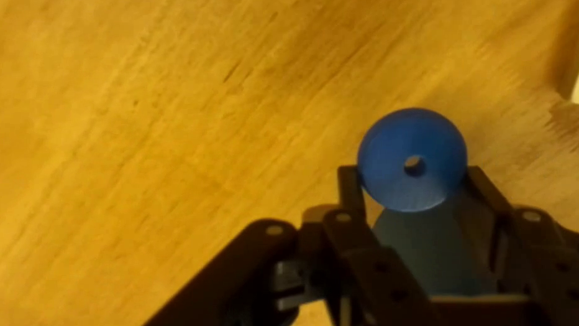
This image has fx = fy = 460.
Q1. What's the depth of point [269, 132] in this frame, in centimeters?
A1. Close to 21.4 cm.

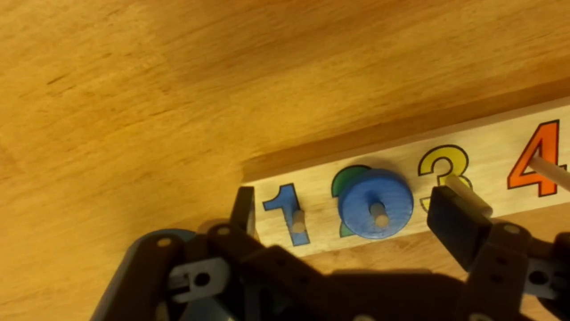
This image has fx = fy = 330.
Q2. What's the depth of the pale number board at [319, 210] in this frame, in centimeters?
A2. Close to 18.0 cm.

